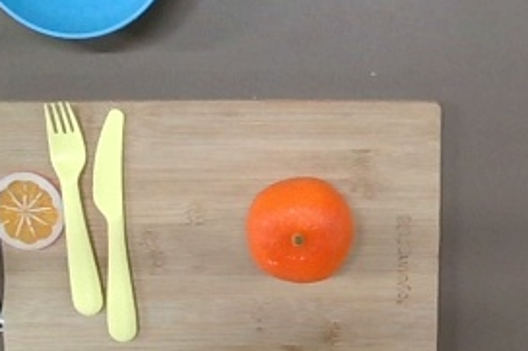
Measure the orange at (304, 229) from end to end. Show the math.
True span ≈ 7.2 cm
Edges: (247, 229), (354, 229)
Apparent span = 354 - 247 = 107 px
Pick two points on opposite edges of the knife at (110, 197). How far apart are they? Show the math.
True span ≈ 16.7 cm
Edges: (105, 117), (120, 340)
Apparent span = √((120 - 105)² + (340 - 117)²) = 224 px
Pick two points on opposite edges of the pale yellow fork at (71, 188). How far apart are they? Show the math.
True span ≈ 15.7 cm
Edges: (61, 103), (88, 315)
Apparent span = √((88 - 61)² + (315 - 103)²) = 214 px
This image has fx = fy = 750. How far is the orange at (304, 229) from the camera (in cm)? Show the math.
Distance from the camera = focal length × true span / apparent span = 750 × 7.2 / 107 = 50.5 cm
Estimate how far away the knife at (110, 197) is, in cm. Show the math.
Distance from the camera = focal length × true span / apparent span = 750 × 16.7 / 224 = 55.9 cm
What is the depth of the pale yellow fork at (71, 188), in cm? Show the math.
Distance from the camera = focal length × true span / apparent span = 750 × 15.7 / 214 = 55.0 cm
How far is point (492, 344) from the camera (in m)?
0.586
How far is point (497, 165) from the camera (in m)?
0.563
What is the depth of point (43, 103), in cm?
53.7
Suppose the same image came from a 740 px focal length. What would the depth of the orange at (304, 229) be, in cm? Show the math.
Distance from the camera = focal length × true span / apparent span = 740 × 7.2 / 107 = 49.8 cm
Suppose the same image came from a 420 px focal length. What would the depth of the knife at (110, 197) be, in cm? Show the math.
Distance from the camera = focal length × true span / apparent span = 420 × 16.7 / 224 = 31.3 cm
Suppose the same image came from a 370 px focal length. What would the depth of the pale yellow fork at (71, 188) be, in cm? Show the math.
Distance from the camera = focal length × true span / apparent span = 370 × 15.7 / 214 = 27.1 cm
